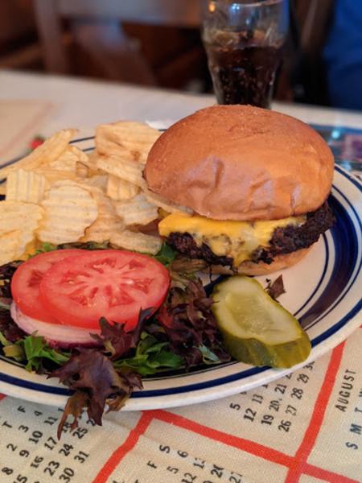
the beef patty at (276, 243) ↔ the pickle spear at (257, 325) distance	3.1 inches.
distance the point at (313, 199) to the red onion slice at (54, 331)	6.8 inches.
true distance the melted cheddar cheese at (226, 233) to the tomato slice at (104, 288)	3.7 inches.
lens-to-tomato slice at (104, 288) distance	17.0 inches.
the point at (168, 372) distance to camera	16.9 inches.
